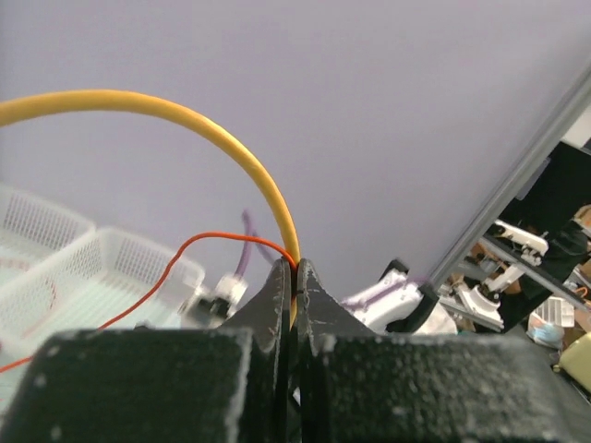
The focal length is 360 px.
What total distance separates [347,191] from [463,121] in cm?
25.8

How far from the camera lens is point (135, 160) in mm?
760

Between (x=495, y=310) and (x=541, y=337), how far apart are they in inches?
96.76

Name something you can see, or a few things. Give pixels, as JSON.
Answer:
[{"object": "thin red wire", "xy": [185, 247]}, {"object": "thick yellow cable", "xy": [222, 138]}]

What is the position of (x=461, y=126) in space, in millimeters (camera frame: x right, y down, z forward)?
(313, -187, 691)

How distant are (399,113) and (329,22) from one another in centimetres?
20.6

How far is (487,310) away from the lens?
4.591 ft

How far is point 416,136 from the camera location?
2.303 feet

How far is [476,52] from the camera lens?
0.631 metres

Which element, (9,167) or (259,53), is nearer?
(259,53)

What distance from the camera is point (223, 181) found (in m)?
0.769

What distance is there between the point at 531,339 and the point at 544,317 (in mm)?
231

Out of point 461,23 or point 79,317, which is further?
point 79,317

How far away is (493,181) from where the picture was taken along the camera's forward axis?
0.736m

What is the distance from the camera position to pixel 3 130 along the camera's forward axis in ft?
2.450

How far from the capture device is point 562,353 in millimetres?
3140

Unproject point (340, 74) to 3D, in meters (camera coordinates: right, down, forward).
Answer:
(0.076, -0.275, 0.659)

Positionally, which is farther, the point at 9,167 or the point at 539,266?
the point at 539,266
